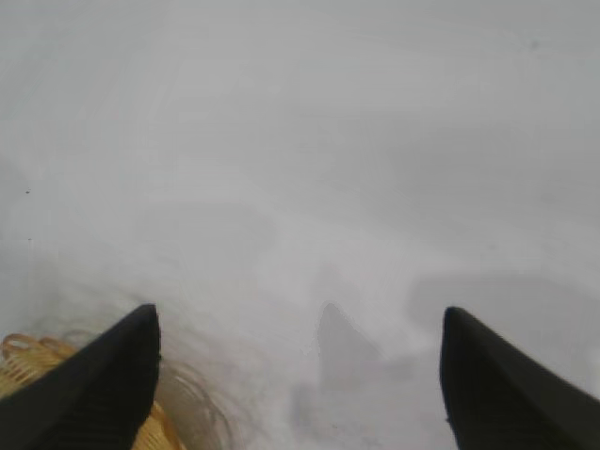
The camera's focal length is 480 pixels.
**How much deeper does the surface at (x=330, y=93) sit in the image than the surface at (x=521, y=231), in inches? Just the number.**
2.4

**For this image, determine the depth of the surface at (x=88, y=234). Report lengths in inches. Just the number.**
12.8

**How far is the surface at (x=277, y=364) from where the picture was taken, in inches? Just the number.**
9.8

